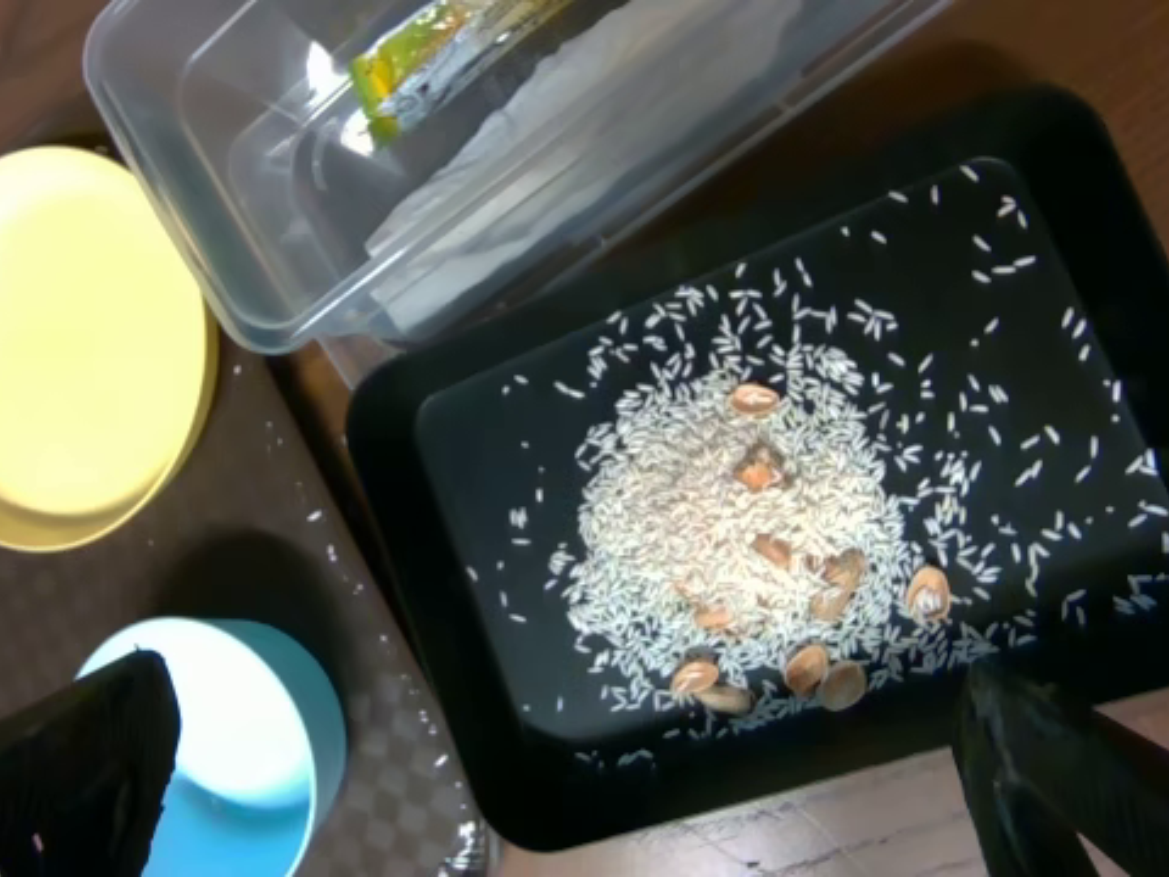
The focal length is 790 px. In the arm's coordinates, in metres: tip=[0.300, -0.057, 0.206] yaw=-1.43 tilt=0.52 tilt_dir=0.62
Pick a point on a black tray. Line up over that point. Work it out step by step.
Black tray: at (434, 427)
Spot straight below the gripper: (701, 544)
Offset right in the picture ≈ -0.109 m
Offset up in the picture ≈ 0.045 m
Picture right, in the arm's axes = (cos(yaw), sin(yaw)) = (cos(-1.43), sin(-1.43)) = (0.140, -0.990)
Picture up, in the arm's axes = (-sin(yaw), cos(yaw)) = (0.990, 0.140)
Move = offset right * picture right + offset up * picture up = -0.109 * (0.140, -0.990) + 0.045 * (0.990, 0.140) = (0.029, 0.114) m
New position = tip + move = (0.300, -0.057) + (0.029, 0.114) = (0.329, 0.057) m
Distance to move = sqrt(0.029^2 + 0.114^2) = 0.118 m
Lined up already (within 0.02 m)? 0.118 >= 0.02, so no
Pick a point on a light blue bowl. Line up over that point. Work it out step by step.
Light blue bowl: at (261, 734)
Spot straight below the gripper: (701, 544)
Offset right in the picture ≈ -0.191 m
Offset up in the picture ≈ -0.091 m
Picture right, in the arm's axes = (cos(yaw), sin(yaw)) = (cos(-1.43), sin(-1.43)) = (0.140, -0.990)
Picture up, in the arm's axes = (-sin(yaw), cos(yaw)) = (0.990, 0.140)
Move = offset right * picture right + offset up * picture up = -0.191 * (0.140, -0.990) + (-0.091) * (0.990, 0.140) = (-0.117, 0.176) m
New position = tip + move = (0.300, -0.057) + (-0.117, 0.176) = (0.183, 0.119) m
Distance to move = sqrt((-0.117)^2 + 0.176^2) = 0.211 m
Lined up already (within 0.02 m)? 0.211 >= 0.02, so no
